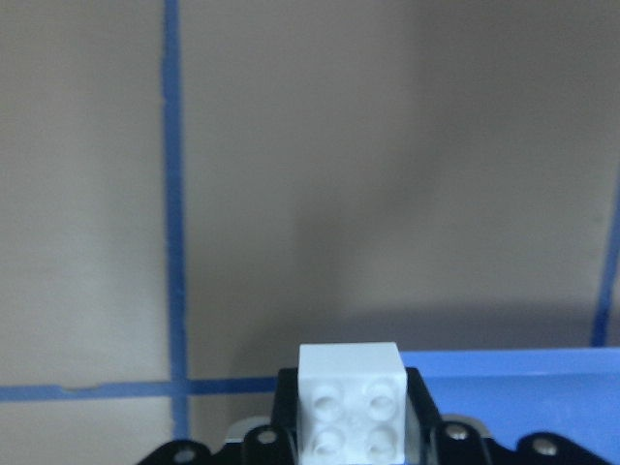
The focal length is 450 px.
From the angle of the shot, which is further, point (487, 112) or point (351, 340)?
point (351, 340)

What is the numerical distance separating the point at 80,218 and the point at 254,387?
128 mm

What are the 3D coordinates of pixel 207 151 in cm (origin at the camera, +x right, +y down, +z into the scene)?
(-5.2, -4.1, 22.3)

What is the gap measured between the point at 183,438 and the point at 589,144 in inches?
10.72

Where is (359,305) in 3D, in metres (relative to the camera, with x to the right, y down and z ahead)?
(0.026, 0.039, 0.244)

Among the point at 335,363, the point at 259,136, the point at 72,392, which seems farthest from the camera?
the point at 72,392

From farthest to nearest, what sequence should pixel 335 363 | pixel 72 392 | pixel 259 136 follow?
1. pixel 72 392
2. pixel 259 136
3. pixel 335 363

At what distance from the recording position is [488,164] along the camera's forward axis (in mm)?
233

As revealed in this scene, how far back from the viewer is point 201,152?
0.223 m

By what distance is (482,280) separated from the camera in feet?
0.806

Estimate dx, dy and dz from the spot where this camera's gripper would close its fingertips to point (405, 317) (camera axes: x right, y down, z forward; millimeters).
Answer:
(39, -12, 87)

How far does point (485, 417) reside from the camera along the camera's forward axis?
0.856 feet

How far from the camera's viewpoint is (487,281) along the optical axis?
0.246 m

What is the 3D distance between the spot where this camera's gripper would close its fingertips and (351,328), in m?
0.087

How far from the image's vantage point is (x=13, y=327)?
0.236m

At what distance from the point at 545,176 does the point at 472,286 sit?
0.227 ft

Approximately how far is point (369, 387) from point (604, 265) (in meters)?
0.186

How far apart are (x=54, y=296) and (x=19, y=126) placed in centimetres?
8.7

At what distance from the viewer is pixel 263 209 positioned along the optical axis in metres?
0.231

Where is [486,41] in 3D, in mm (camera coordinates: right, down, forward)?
(86, -95, 221)

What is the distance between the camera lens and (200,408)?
25.1 centimetres

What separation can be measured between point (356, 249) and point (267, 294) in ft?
0.175

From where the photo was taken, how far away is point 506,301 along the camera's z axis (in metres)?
0.249

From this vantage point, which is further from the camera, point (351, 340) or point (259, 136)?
point (351, 340)

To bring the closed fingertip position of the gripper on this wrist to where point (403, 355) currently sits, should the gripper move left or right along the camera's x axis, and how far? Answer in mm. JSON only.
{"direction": "right", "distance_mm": 33}

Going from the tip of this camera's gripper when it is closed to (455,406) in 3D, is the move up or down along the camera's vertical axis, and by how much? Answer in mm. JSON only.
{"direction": "down", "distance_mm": 42}

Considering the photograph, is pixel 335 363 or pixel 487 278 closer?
pixel 335 363
